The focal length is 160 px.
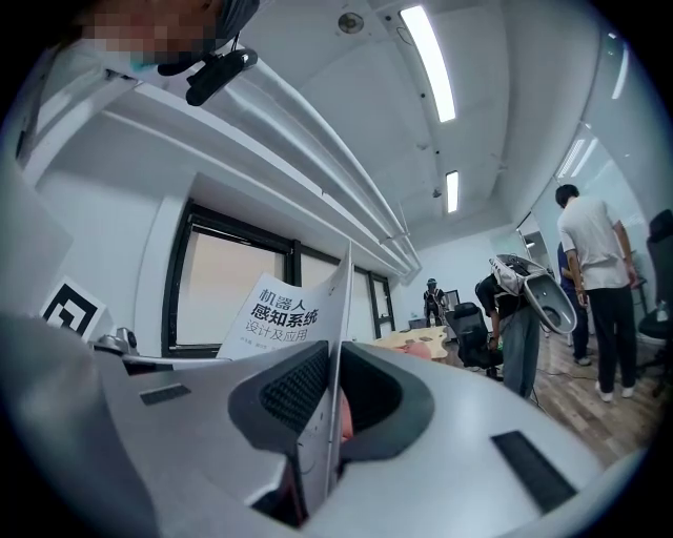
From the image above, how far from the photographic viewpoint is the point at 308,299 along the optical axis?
0.162 meters

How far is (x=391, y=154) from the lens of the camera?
5.229 feet

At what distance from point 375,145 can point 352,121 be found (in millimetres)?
409

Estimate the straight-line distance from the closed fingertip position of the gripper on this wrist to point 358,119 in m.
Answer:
1.721

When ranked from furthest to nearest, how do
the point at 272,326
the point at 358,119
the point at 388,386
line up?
the point at 358,119, the point at 272,326, the point at 388,386

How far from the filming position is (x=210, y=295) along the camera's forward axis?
0.590m

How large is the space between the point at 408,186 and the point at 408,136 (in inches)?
35.03

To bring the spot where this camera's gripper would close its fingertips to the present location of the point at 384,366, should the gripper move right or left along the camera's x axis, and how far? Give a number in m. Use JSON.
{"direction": "right", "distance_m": 0.031}

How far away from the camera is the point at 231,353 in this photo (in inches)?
5.36

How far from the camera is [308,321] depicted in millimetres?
153

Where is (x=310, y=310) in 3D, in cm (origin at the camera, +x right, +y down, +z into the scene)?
(-2.7, 4.6, 15.6)

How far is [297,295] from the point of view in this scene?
0.554 feet

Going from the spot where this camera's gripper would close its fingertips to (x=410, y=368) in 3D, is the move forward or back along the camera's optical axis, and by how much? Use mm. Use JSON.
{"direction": "back", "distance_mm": 40}

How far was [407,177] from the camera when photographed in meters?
1.986

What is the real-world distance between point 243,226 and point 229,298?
402mm

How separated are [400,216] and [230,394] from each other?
10.096 ft

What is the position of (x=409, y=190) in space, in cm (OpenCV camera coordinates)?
(114.1, -118.3, 225.6)

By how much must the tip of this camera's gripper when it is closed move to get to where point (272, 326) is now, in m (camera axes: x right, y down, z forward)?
(-0.062, 0.012, 0.051)

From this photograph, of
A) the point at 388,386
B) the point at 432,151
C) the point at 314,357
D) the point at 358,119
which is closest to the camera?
the point at 388,386

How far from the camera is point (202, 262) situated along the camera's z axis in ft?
1.951

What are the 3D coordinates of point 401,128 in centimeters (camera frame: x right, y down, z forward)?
(65.8, -141.5, 127.5)

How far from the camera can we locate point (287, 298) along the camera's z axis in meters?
0.168

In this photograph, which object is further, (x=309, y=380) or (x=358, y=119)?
(x=358, y=119)

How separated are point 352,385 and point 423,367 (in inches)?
1.74

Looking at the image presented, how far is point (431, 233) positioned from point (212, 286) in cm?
350.0

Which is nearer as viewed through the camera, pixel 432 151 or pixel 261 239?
pixel 261 239
